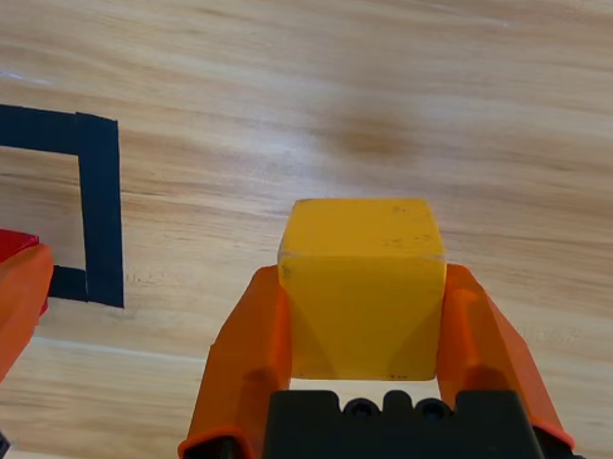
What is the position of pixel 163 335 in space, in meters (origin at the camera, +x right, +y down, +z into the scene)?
(-0.081, 0.060, 0.281)

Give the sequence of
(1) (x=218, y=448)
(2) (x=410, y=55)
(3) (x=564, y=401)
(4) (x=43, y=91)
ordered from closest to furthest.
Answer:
(1) (x=218, y=448) → (2) (x=410, y=55) → (4) (x=43, y=91) → (3) (x=564, y=401)

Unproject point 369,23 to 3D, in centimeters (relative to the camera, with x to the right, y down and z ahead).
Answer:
(2.7, -8.8, 21.4)

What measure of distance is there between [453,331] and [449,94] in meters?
0.139

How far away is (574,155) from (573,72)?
0.123 ft

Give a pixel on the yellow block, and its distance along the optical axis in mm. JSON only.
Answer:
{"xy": [364, 284], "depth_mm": 123}

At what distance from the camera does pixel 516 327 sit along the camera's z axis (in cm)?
26.0

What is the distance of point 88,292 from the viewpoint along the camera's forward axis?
0.276 meters

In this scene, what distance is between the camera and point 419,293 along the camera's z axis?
12.2cm

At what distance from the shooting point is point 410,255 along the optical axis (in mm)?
119

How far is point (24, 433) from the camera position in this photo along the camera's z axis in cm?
31.8

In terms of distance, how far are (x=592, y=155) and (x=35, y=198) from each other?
273 millimetres

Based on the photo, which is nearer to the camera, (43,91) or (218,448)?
(218,448)

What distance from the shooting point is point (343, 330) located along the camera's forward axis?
12.9cm

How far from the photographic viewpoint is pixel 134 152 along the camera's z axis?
24.5 centimetres

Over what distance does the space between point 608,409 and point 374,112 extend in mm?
223

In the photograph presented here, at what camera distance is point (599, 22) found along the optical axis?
0.668 ft

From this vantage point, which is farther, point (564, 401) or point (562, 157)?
point (564, 401)
